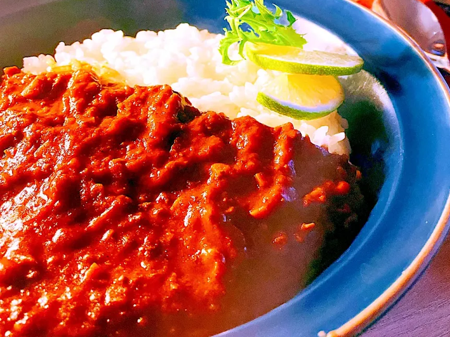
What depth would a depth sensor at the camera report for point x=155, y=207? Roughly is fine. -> 25 centimetres.
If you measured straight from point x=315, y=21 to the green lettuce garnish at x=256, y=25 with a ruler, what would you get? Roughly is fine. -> 3 centimetres.
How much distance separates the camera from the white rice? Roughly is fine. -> 34 centimetres.
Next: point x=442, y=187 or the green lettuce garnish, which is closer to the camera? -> Point x=442, y=187.
